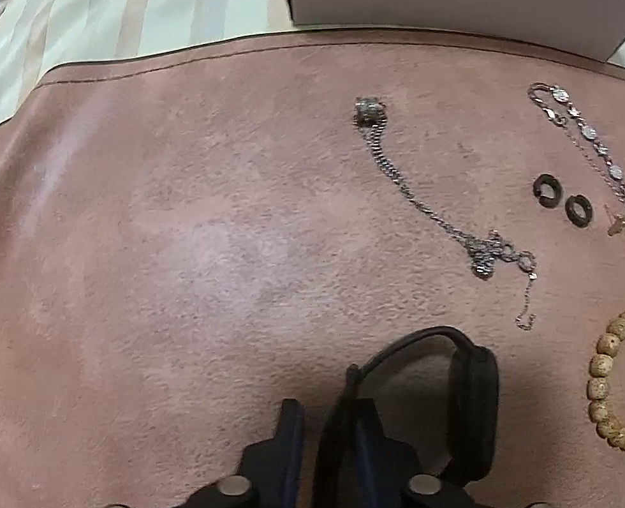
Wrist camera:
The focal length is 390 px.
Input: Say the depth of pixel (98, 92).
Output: Approximately 6.2 inches.
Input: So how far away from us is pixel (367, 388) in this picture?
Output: Looks like 4.8 inches.
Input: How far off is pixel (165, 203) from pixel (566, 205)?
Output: Just about 6.3 inches.
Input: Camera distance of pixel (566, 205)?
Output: Its depth is about 5.4 inches.
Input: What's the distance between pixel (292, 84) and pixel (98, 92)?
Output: About 3.7 inches, straight-line.
